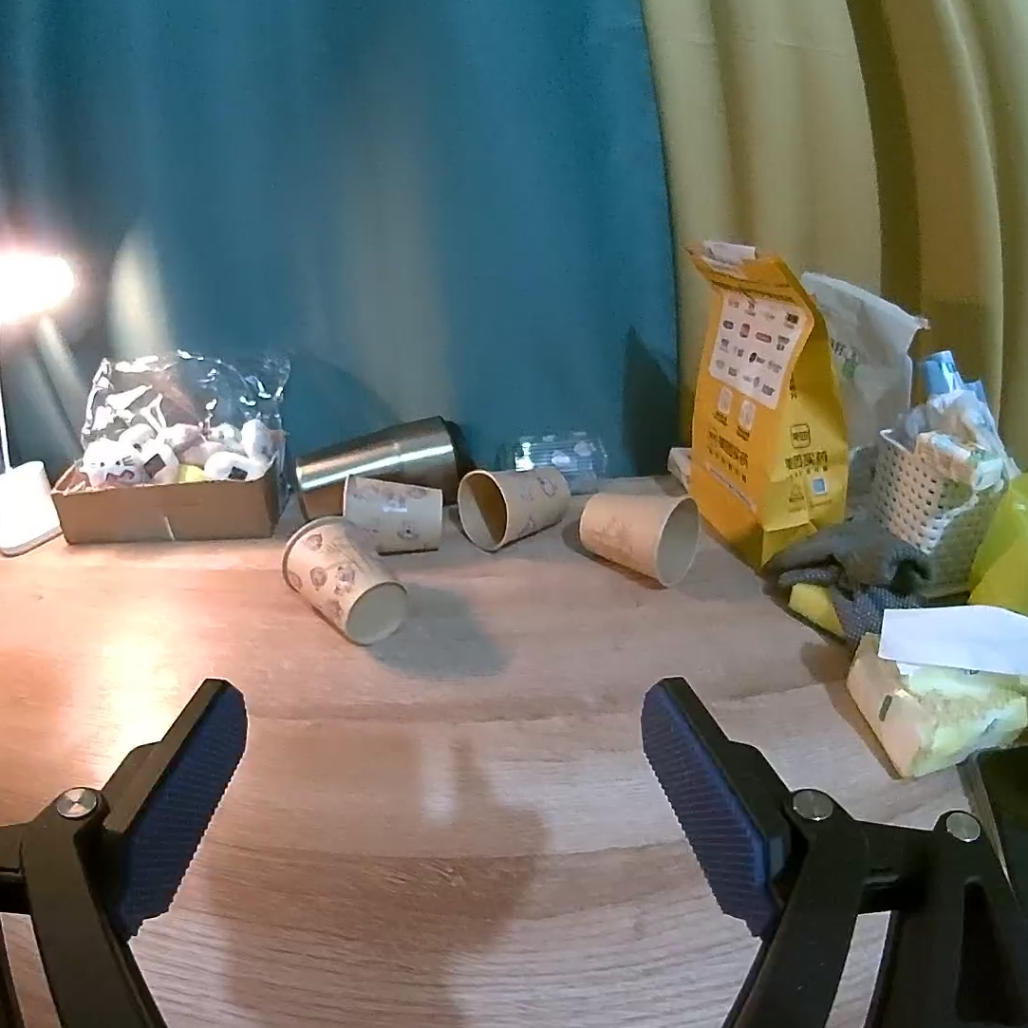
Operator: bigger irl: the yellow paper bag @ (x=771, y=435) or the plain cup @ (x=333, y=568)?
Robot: the yellow paper bag
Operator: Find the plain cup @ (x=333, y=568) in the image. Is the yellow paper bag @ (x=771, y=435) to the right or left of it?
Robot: right
